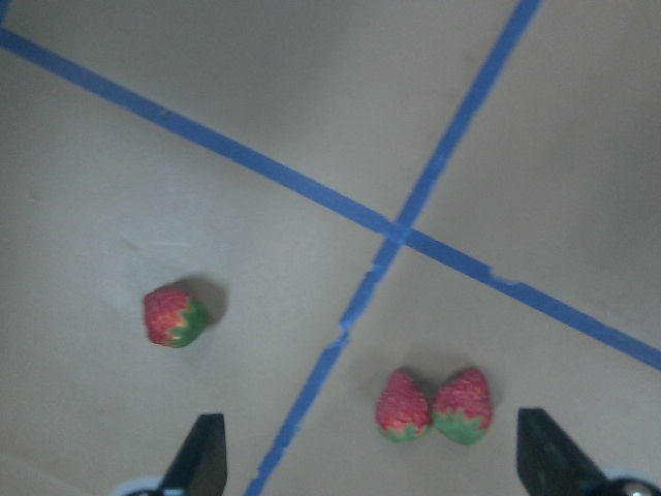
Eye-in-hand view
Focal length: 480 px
Operator: What is the distance between the camera and the spot at [552, 336]? Answer in cm. Just the number.
Robot: 26.1
Operator: Please report the distance between the lens and the spot at [21, 32]. Answer in cm. Just the number.
Robot: 24.3
Operator: I'd like the distance from the camera to the spot at [118, 61]. Answer in cm. Just the number.
Robot: 24.3
Operator: Say how far the spot at [552, 336] is from the spot at [118, 61]. Answer in cm. Just the number.
Robot: 27.1
Operator: Straight-line distance, the spot at [21, 32] to the spot at [408, 473]? Answer in cm. Just the number.
Robot: 32.4
Operator: Estimate the distance from the camera to the spot at [408, 222]. Answer in cm. Just the number.
Robot: 25.2
Operator: How far away from the viewer does the spot at [81, 163] sit? Answer in cm. Just the number.
Robot: 25.7
